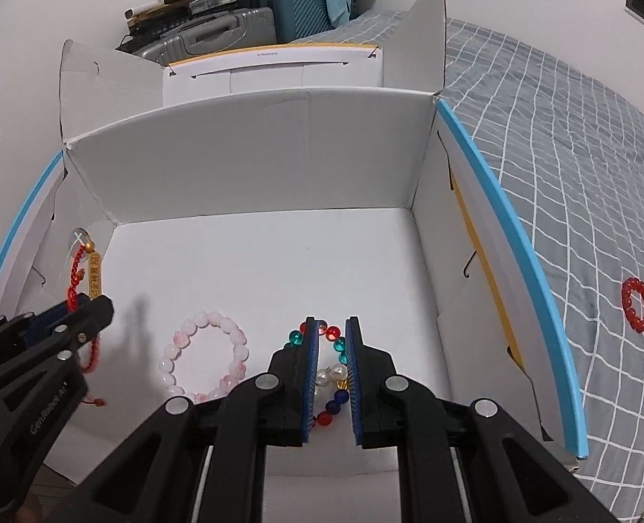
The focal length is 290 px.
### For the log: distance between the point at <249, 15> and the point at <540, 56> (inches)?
My estimate is 36.7 in.

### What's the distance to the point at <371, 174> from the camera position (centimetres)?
23.4 cm or so.

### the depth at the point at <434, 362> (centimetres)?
It's 18.6 cm away.

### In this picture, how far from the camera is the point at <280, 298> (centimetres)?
About 21.9 cm from the camera.

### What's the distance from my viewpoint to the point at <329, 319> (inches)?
Somewhere near 8.2 in.

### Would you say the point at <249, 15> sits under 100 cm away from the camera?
Yep.

